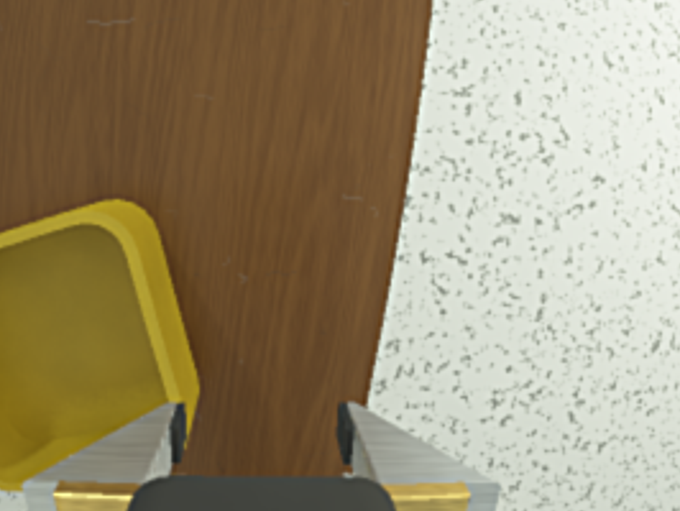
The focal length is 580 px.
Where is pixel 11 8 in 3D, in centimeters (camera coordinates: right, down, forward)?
(-16.2, -13.8, 25.0)

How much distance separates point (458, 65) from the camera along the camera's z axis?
11.28 inches

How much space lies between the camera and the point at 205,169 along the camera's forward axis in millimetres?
280

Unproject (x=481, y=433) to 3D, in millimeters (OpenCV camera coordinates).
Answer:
(87, 103, 327)

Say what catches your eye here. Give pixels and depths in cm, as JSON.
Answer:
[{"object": "tray", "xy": [52, 338], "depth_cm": 28.1}]

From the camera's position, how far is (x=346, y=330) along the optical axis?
0.998 ft

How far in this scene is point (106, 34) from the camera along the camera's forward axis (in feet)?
0.855

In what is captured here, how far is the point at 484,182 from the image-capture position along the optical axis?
29.9 centimetres

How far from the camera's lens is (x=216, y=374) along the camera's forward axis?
300mm

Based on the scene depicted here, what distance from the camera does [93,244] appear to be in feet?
0.905

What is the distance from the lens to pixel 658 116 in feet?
0.997
